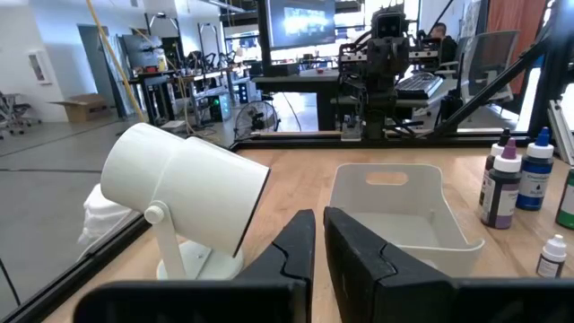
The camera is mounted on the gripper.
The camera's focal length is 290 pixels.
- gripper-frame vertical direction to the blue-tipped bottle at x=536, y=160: down
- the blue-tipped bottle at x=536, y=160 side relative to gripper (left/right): right
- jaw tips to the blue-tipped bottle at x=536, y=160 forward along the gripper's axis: 28.0 cm
